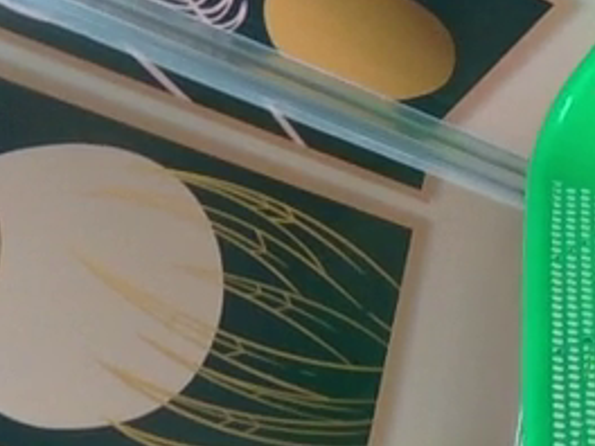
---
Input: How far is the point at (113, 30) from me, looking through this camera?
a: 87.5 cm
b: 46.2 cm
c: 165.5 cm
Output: a
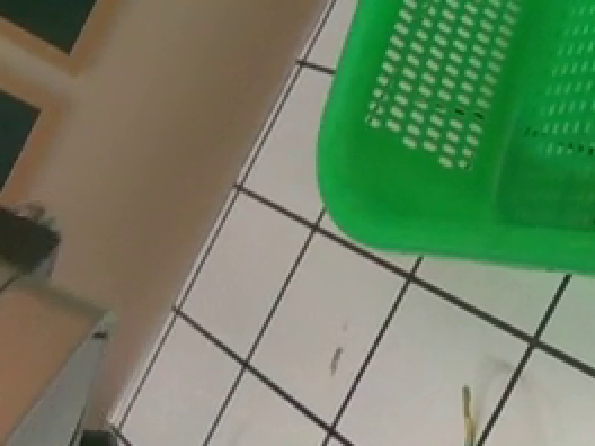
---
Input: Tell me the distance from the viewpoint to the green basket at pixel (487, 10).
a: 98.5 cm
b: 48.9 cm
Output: b
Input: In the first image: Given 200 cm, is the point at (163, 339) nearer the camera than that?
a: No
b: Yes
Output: b
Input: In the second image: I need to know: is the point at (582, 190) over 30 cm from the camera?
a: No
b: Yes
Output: b
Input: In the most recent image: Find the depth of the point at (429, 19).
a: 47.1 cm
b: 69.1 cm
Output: a
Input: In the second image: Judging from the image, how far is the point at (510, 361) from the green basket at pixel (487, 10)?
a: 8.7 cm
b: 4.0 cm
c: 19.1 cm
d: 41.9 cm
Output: c
